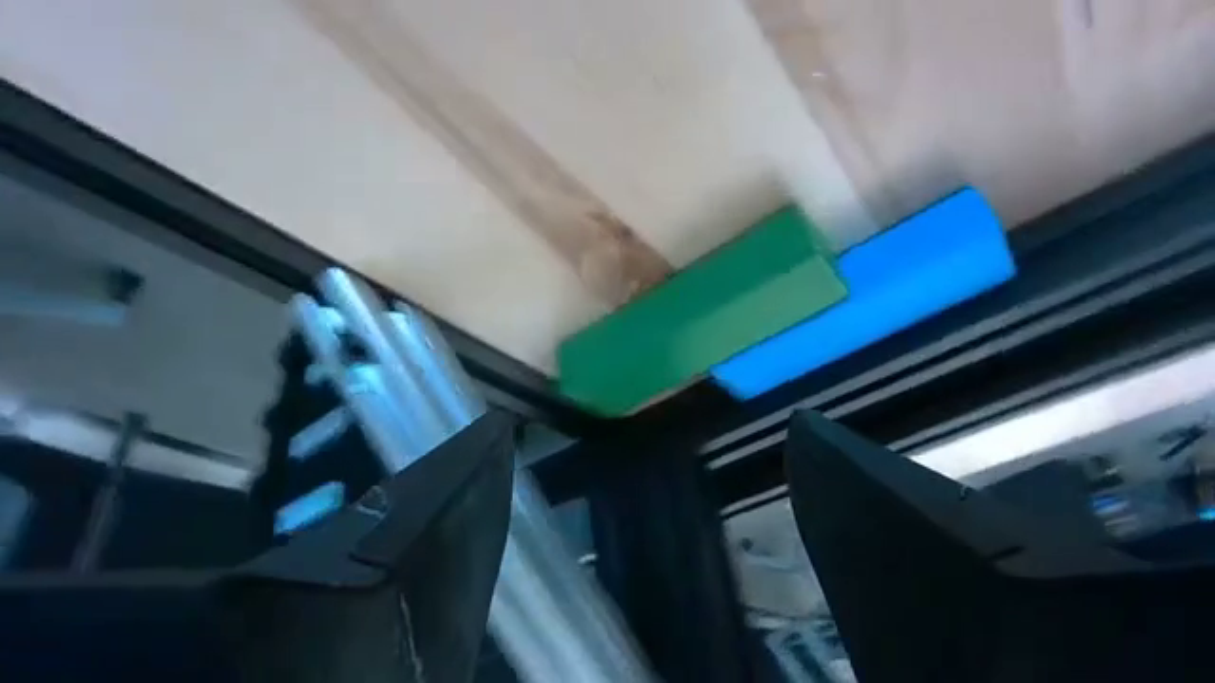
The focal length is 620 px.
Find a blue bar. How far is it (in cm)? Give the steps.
Location: (872, 281)
Endpoints: (713, 371), (1001, 226)
Size in the image = sqrt((1001 - 713)**2 + (371 - 226)**2) = 322 px
Actual size ~ 7.8 cm
Depth = focal length * actual size / size in the image = 620 * 7.8 / 322 = 15.0 cm
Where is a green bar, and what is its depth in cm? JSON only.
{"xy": [707, 312], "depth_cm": 15.3}
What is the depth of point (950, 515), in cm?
6.9
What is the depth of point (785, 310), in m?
0.155
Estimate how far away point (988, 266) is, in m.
0.153
